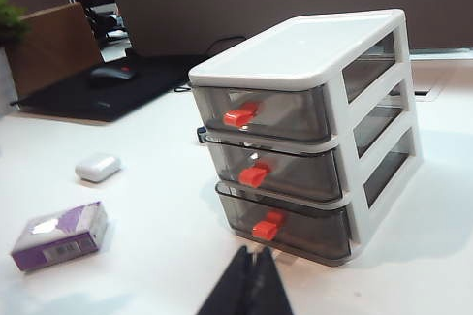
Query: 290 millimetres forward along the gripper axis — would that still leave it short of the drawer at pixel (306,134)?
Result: no
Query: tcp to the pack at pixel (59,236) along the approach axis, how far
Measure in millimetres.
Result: 217
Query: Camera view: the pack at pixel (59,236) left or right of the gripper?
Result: left
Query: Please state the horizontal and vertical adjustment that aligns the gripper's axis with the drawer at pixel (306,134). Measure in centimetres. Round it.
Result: 1 to the right, 10 down
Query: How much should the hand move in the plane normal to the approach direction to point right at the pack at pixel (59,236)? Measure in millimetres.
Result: 218 to the left, 249 down
